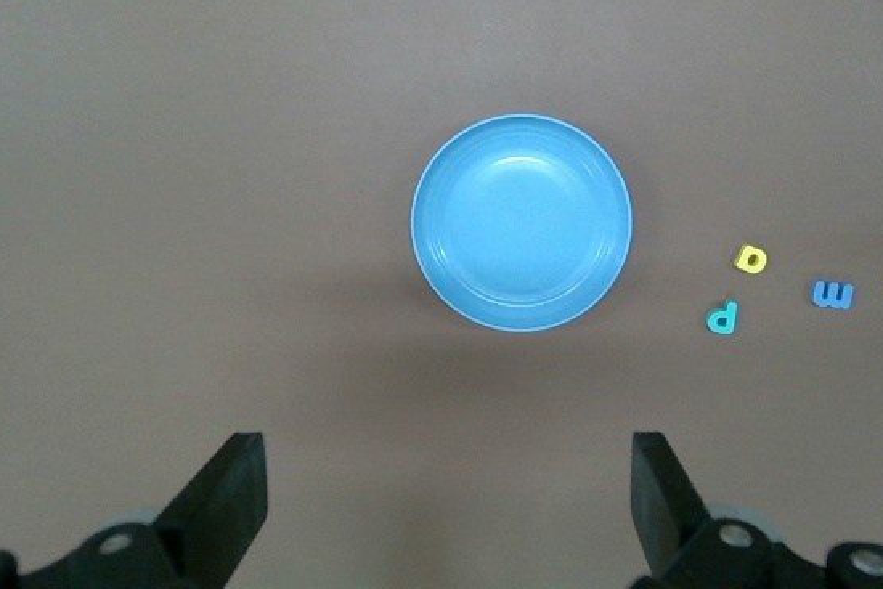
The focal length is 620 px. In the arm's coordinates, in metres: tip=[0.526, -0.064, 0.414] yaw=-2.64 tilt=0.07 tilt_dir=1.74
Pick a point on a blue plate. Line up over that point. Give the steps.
Blue plate: pixel (522, 204)
Spot straight below the gripper: (489, 208)
Gap right in the image ≈ 0.030 m
Gap up in the image ≈ 0.003 m
Image right, in the arm's axes = (cos(yaw), sin(yaw)) = (cos(-2.64), sin(-2.64)) = (-0.877, -0.481)
Image up, in the arm's axes = (-sin(yaw), cos(yaw)) = (0.481, -0.877)
Move = gap right × image right + gap up × image up = 0.030 × (-0.877, -0.481) + 0.003 × (0.481, -0.877) = (-0.025, -0.017) m
Target = tip + move = (0.526, -0.064) + (-0.025, -0.017) = (0.501, -0.081) m
Length of the move = √((-0.025)² + (-0.017)²) = 0.030 m
Lined up before the move (within 0.02 m)? 0.030 ≥ 0.02, so no
